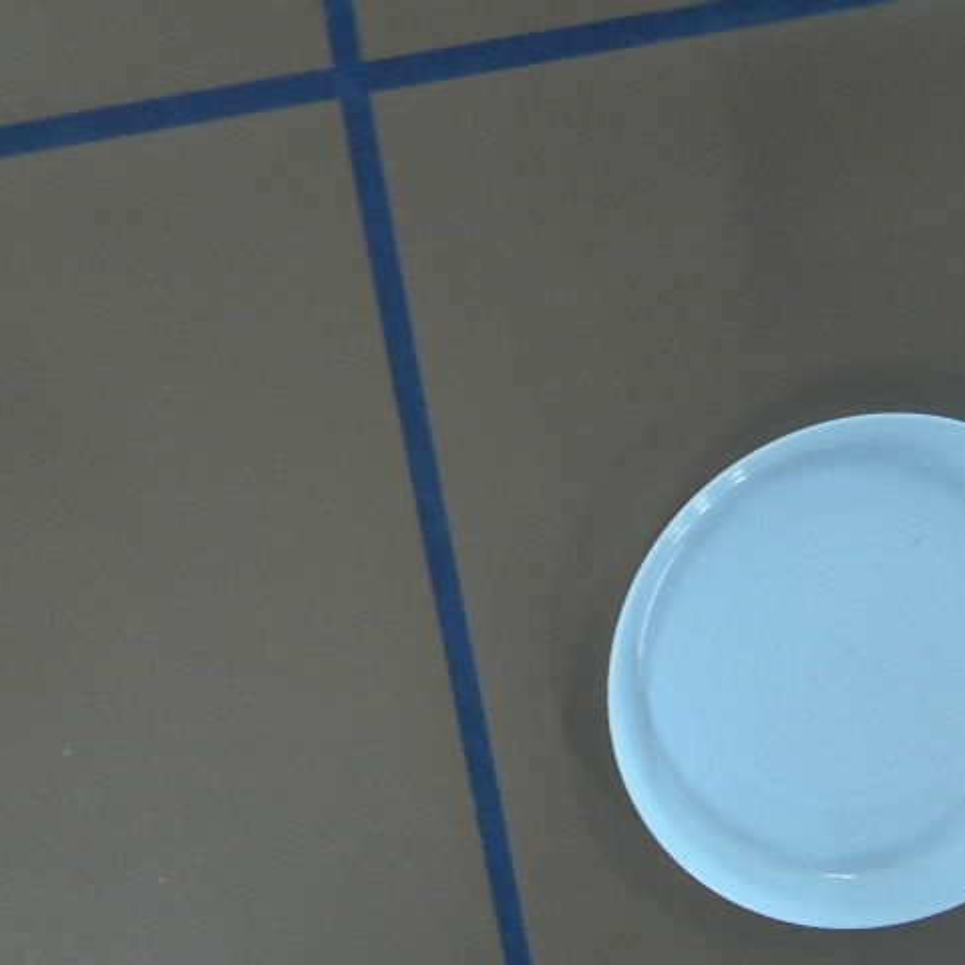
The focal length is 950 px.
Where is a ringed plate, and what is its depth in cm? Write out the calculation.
Position in the image: (871, 670)
Endpoints: (871, 415), (871, 927)
Size in the image = 927 − 415 = 512 px
True size ≈ 18.4 cm
Distance from the camera = focal length × true size ÷ size in the image = 950 × 18.4 ÷ 512 = 34.1 cm
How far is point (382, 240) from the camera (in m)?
0.315
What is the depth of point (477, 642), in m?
0.335
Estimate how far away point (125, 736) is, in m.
0.333
